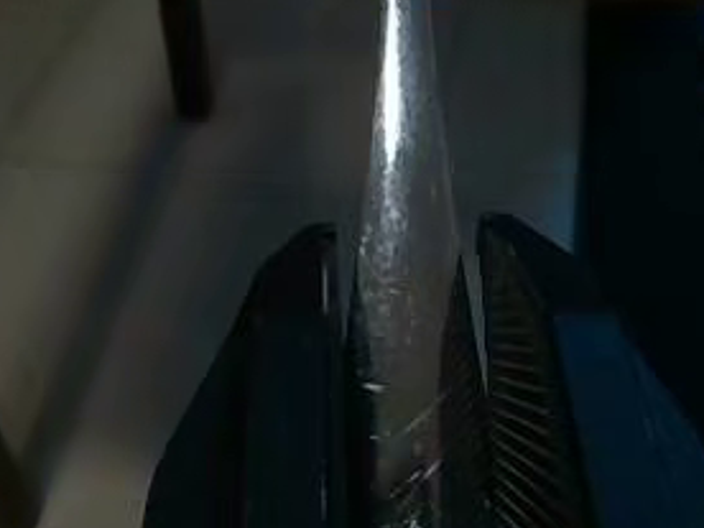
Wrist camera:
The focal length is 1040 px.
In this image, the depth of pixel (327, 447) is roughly 2.9 in.
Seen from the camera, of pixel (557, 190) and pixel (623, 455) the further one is pixel (557, 190).
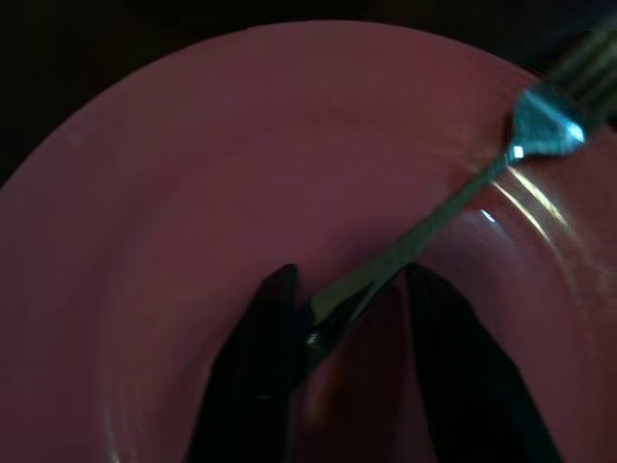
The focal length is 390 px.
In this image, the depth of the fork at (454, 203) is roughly 4.6 in.
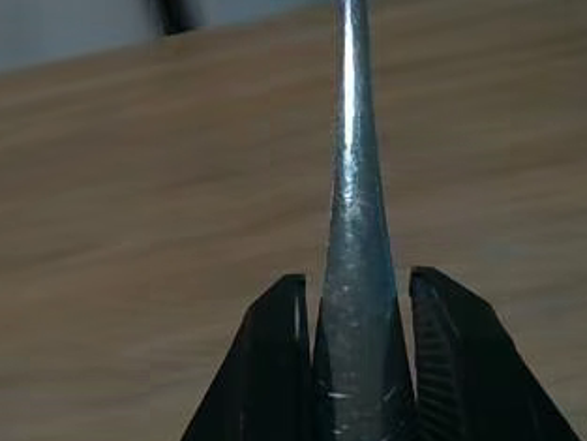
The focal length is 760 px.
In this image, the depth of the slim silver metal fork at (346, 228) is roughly 4.2 in.
